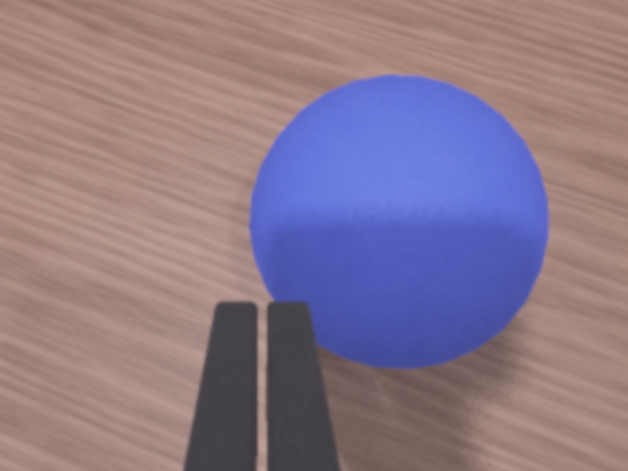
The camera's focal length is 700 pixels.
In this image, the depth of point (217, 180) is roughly 17.1 cm.
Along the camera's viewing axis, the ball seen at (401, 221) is 11.1 cm out.
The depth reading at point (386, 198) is 11.2 cm.
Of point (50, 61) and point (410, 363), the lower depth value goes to point (410, 363).
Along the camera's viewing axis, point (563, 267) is 16.6 cm out.
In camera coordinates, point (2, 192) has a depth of 17.1 cm.
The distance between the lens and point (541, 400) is 16.2 cm.
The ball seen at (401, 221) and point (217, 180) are 7.1 cm apart.
